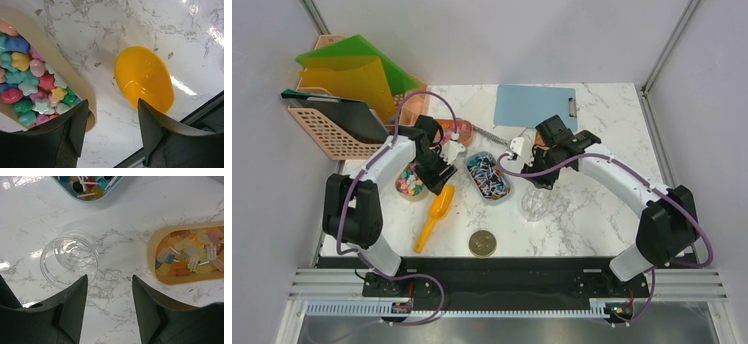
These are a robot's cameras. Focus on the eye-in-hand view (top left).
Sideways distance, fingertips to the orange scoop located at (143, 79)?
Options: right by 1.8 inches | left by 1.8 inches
right by 1.8 inches
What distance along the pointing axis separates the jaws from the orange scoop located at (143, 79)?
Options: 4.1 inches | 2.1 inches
2.1 inches
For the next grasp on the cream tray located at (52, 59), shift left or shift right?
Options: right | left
left
